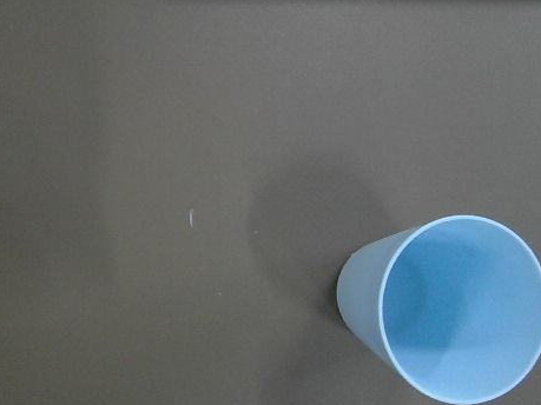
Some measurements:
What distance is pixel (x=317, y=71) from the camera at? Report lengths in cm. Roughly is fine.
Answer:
About 31 centimeters
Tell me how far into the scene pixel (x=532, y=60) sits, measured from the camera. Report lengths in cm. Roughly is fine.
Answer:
About 35 centimeters
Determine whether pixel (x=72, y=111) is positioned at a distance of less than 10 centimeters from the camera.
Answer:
No
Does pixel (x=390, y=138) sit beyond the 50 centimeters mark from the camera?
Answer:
No
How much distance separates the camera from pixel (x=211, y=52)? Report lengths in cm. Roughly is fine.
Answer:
About 30 centimeters
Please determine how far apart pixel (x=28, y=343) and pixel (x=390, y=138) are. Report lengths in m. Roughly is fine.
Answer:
About 0.22 meters
